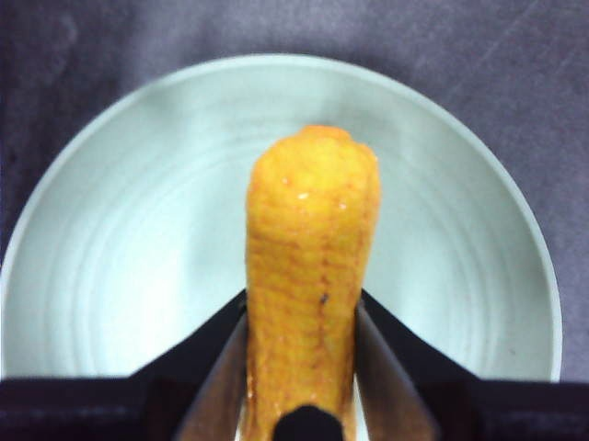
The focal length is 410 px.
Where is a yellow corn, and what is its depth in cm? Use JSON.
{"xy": [314, 193], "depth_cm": 9.8}
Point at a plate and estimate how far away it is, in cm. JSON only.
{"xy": [125, 252], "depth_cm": 16.6}
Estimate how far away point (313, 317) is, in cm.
10.2
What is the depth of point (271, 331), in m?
0.104
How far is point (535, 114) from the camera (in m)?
0.172
